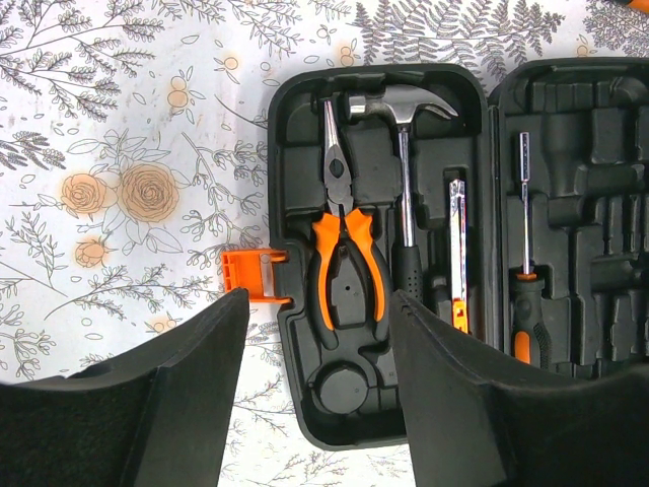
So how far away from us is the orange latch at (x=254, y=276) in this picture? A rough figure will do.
11 in

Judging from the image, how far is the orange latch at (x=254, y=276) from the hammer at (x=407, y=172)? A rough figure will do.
5 in

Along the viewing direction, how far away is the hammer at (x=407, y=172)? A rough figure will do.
10 in

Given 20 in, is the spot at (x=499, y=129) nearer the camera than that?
yes

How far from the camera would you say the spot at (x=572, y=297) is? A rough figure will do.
12 in

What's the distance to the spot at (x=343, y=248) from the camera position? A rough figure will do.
10 in

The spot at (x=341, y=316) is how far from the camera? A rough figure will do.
11 in

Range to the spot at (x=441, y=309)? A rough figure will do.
11 in

